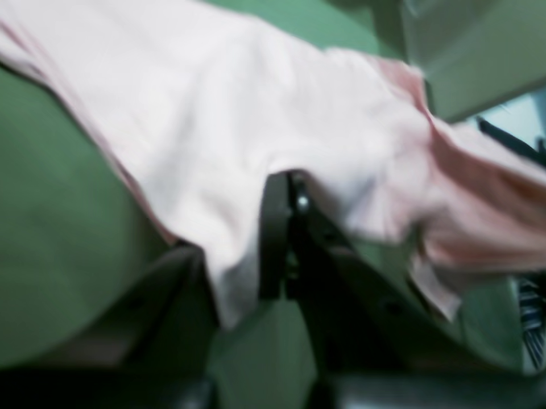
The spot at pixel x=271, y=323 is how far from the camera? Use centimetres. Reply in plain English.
In camera coordinates, the spot at pixel x=271, y=323 has a depth of 27.7cm.
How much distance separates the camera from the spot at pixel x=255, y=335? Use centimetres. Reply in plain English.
The range from the camera to the spot at pixel x=255, y=335 is 26.5cm.
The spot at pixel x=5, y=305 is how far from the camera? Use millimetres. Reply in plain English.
From where the picture was taken, the spot at pixel x=5, y=305 is about 178mm away.
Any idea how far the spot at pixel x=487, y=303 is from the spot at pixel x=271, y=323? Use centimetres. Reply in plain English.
The straight-line distance between the spot at pixel x=487, y=303 and the spot at pixel x=271, y=323 is 50.7cm.
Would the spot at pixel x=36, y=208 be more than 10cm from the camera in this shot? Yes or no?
Yes.
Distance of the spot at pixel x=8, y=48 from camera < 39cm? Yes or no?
Yes.
